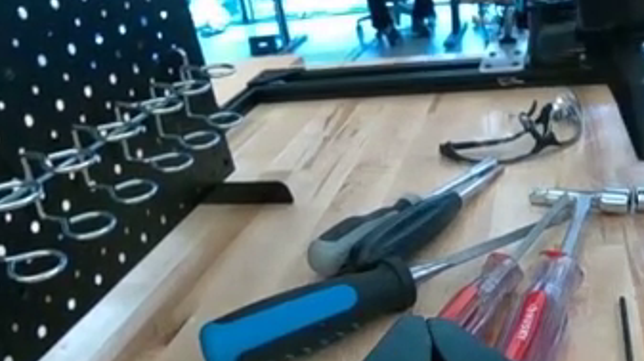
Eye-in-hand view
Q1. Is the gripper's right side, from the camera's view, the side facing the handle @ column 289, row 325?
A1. No

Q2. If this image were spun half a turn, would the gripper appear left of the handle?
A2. Yes

